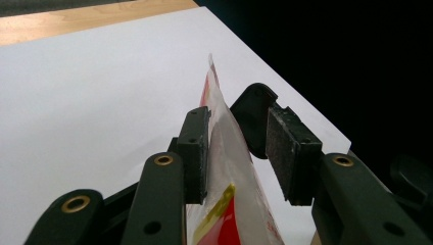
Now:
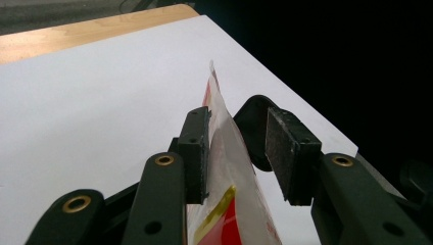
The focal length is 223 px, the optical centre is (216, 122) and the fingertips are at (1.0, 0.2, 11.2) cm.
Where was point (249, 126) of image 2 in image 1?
[248, 116]
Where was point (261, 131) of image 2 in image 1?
[261, 123]
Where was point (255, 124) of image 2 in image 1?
[255, 114]
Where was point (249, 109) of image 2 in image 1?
[248, 97]
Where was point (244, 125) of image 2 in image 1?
[243, 114]
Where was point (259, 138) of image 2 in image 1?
[259, 129]
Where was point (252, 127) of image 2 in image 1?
[252, 118]
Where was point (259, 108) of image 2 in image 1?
[258, 97]
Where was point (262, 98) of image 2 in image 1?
[262, 86]
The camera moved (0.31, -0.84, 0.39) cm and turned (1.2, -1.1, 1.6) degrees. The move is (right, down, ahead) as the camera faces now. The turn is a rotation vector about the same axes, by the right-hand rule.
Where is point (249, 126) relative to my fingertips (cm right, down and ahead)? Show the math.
In image 1: (248, 116)
Lens distortion: small
Without the rotation = (248, 116) rotated by (-1.2, 1.1, -1.6) degrees = (252, 120)
Parallax in y = 120 − 126 = -6 px, too small to triangulate
Depth ≈ 24.0 cm
Right of the camera = (x − centre x) × depth / focal length = (249 − 216) × 24.0 / 223 = 3.6 cm
Down from the camera = (y − centre y) × depth / focal length = (126 − 122) × 24.0 / 223 = 0.4 cm
Offset = (right, down, depth) − fingertips = (3.6, 0.4, 24.0) − (1.0, 0.2, 11.2) = (2.6, 0.2, 12.8) cm
Between the fingers? no
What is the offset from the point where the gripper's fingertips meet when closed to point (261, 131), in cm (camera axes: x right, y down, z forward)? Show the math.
In image 1: (261, 123)
Lens distortion: small
Without the rotation = (261, 123) rotated by (-1.2, 1.1, -1.6) degrees = (266, 126)
Parallax in x = 266 − 261 = 5 px, too small to triangulate
Depth ≈ 23.4 cm
Right of the camera = (x − centre x) × depth / focal length = (261 − 216) × 23.4 / 223 = 4.7 cm
Down from the camera = (y − centre y) × depth / focal length = (131 − 122) × 23.4 / 223 = 0.9 cm
Offset = (right, down, depth) − fingertips = (4.7, 0.9, 23.4) − (1.0, 0.2, 11.2) = (3.7, 0.7, 12.2) cm
Between the fingers? no
